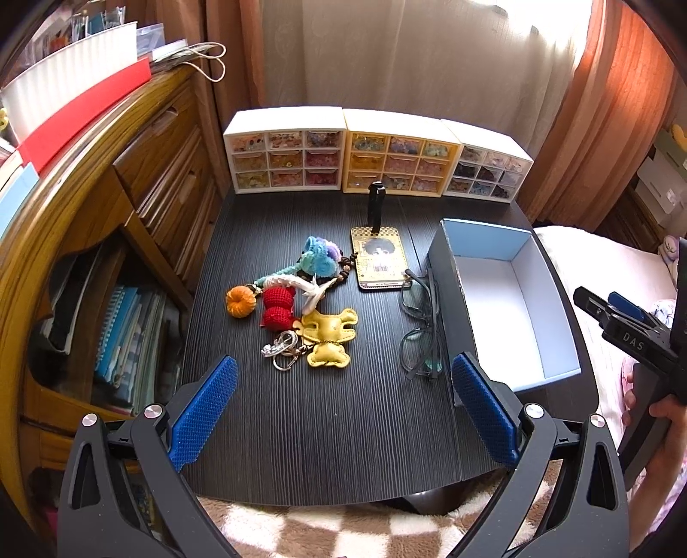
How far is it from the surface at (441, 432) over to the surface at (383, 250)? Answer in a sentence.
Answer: The distance separating the surface at (441, 432) and the surface at (383, 250) is roughly 9.5 in.
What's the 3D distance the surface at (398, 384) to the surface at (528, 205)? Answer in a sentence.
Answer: From the surface at (398, 384) to the surface at (528, 205) it is 49.8 in.
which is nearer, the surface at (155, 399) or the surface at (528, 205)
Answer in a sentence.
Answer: Of the surface at (528, 205) and the surface at (155, 399), the one nearer the lens is the surface at (155, 399).
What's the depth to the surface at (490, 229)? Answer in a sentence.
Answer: The surface at (490, 229) has a depth from the camera of 12.7 in.
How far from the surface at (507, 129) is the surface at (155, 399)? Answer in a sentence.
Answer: The real-world distance between the surface at (155, 399) and the surface at (507, 129) is approximately 57.5 in.
